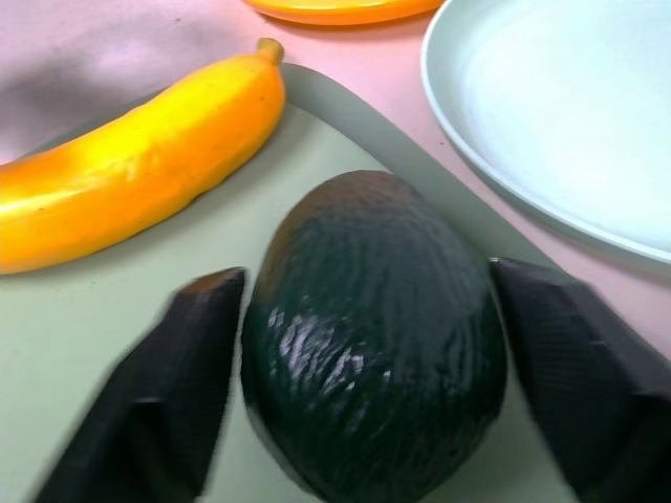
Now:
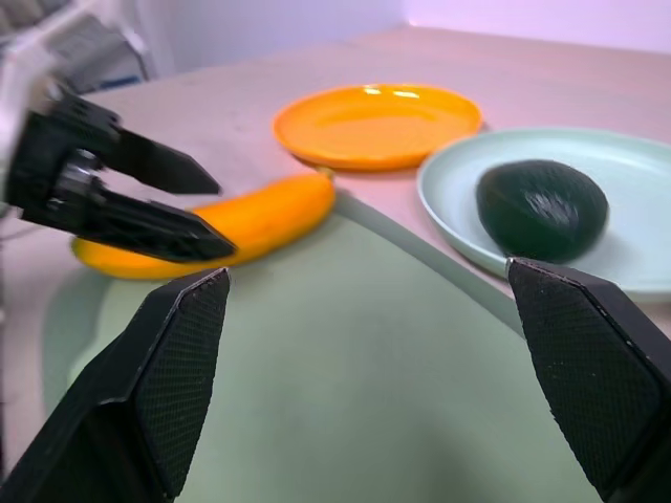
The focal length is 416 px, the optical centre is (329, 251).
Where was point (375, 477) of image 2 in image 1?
out of view
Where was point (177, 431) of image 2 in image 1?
on the gripper
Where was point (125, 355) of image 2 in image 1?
on the gripper
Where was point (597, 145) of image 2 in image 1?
out of view
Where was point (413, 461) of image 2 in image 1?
out of view
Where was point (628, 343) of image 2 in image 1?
on the gripper
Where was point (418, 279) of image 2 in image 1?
hidden
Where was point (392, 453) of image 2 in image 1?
out of view
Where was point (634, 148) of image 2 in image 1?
out of view
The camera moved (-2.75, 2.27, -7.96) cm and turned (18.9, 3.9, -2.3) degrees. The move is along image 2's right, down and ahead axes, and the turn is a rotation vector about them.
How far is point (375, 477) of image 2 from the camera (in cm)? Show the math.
Same point in image 1: out of view, so can't triangulate
Estimated depth ≈ 14.4 cm
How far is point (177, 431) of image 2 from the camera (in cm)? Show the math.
Same point in image 1: it moves with the camera, so can't triangulate
Estimated depth ≈ 7.0 cm
